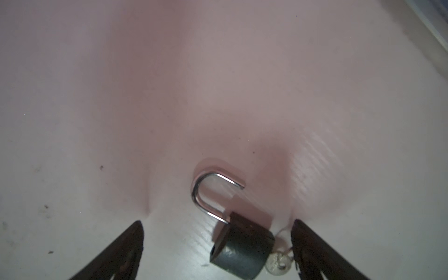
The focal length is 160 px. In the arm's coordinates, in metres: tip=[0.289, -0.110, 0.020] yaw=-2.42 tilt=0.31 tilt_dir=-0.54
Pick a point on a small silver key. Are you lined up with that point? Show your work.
Small silver key: pixel (276, 263)
Where the gripper would land: (214, 220)
Gap right in the image: about 0.040 m
Gap up in the image: about -0.024 m
Image right, in the arm's axes = (cos(yaw), sin(yaw)) = (cos(-2.42), sin(-2.42)) = (-0.751, -0.661)
Image up, in the arm's axes = (-sin(yaw), cos(yaw)) = (0.661, -0.751)
Move = gap right * image right + gap up * image up = 0.040 * (-0.751, -0.661) + (-0.024) * (0.661, -0.751) = (-0.046, -0.008) m
Goal = tip + move = (0.289, -0.110) + (-0.046, -0.008) = (0.243, -0.118) m
Length of the move = sqrt((-0.046)^2 + (-0.008)^2) = 0.047 m
Lined up (within 0.02 m)? 0.047 >= 0.02, so no
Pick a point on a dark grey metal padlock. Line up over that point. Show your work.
Dark grey metal padlock: pixel (242, 250)
Where the gripper would land: (214, 220)
Gap right in the image: about 0.018 m
Gap up in the image: about -0.009 m
Image right, in the arm's axes = (cos(yaw), sin(yaw)) = (cos(-2.42), sin(-2.42)) = (-0.751, -0.661)
Image up, in the arm's axes = (-sin(yaw), cos(yaw)) = (0.661, -0.751)
Move = gap right * image right + gap up * image up = 0.018 * (-0.751, -0.661) + (-0.009) * (0.661, -0.751) = (-0.019, -0.005) m
Goal = tip + move = (0.289, -0.110) + (-0.019, -0.005) = (0.270, -0.115) m
Length of the move = sqrt((-0.019)^2 + (-0.005)^2) = 0.01965 m
Lined up before moving (within 0.02 m)? 0.01965 < 0.02, so yes
